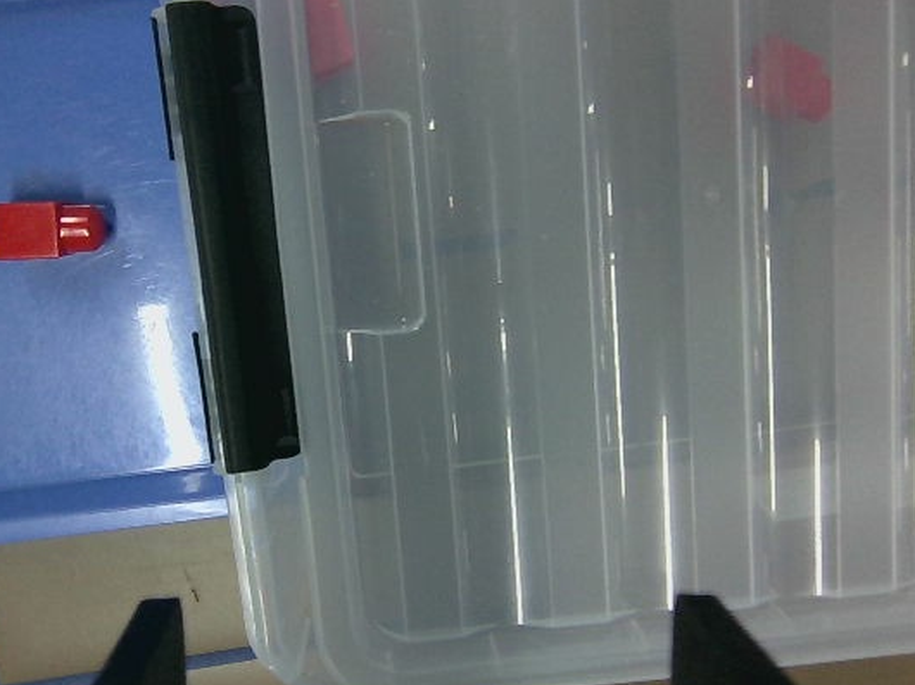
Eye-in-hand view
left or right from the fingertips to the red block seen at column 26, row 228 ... Left
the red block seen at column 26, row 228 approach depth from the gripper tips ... 287 mm
